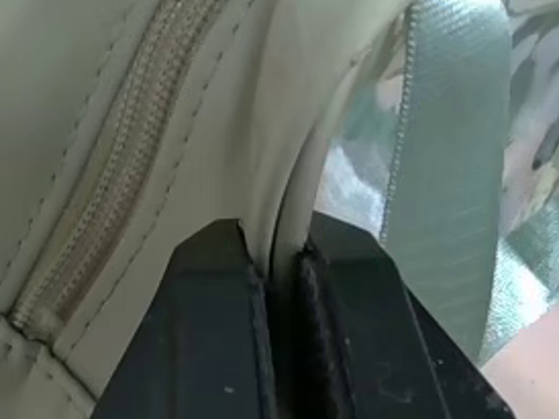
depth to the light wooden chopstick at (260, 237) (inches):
No light wooden chopstick in view
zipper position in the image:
(162, 99)
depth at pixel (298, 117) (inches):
3.5
